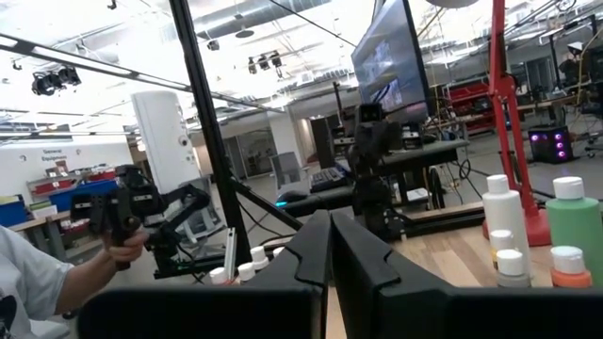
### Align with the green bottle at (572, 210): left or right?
Right for the green bottle at (572, 210).

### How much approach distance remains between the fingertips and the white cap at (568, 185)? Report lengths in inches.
That'd be 9.6in.

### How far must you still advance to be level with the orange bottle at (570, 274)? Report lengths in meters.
It's 0.176m.

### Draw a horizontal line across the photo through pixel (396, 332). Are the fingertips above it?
Yes.

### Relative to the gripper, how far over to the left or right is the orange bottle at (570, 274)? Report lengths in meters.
Looks like 0.282m to the right.

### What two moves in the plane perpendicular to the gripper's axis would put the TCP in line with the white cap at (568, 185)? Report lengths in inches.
To line the gripper up with the white cap at (568, 185) in its own frame, it should move 12.3in to the right and 3.5in down.

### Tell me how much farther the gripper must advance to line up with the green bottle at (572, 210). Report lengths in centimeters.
Still 22.4cm.

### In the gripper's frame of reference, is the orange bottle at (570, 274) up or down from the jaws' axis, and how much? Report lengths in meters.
It's 0.166m down in the gripper's frame.

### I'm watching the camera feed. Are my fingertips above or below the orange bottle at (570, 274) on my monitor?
In the picture, the fingertips are above the orange bottle at (570, 274).

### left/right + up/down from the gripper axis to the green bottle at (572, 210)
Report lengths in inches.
The gripper should go 12.1in to the right and 4.5in down.

